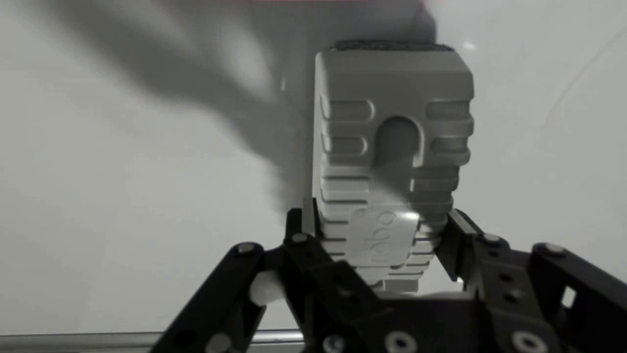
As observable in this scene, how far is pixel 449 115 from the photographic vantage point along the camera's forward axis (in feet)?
0.431

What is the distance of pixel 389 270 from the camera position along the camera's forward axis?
16.6 cm

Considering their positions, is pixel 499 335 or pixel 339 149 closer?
pixel 499 335

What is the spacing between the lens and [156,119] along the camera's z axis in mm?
176

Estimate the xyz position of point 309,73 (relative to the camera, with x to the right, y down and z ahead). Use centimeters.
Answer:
(-0.3, -4.9, 16.7)

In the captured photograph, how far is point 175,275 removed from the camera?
0.923 feet

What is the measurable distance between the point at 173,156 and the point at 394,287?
13.3 centimetres

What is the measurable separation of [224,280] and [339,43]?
108 mm

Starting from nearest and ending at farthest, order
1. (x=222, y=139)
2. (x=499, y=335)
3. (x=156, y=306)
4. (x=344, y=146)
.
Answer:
(x=499, y=335) → (x=344, y=146) → (x=222, y=139) → (x=156, y=306)

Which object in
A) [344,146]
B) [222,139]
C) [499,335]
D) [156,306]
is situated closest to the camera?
[499,335]

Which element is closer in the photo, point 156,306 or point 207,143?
point 207,143

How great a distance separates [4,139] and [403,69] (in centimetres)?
19.0

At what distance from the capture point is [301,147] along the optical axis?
7.83 inches

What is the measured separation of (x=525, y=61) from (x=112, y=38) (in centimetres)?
18.7

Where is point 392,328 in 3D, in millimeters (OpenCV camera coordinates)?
(17, 33, 78)

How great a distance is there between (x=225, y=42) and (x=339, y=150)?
0.229ft

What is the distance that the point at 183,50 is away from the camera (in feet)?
0.503

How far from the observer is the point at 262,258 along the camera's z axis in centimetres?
12.4

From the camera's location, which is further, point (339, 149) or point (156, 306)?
point (156, 306)

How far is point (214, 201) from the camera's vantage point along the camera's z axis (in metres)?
0.223

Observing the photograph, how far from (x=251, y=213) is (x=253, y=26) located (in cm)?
12.3

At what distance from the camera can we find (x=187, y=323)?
8.8cm

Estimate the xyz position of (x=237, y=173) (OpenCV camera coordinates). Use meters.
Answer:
(-0.045, -0.003, 0.208)
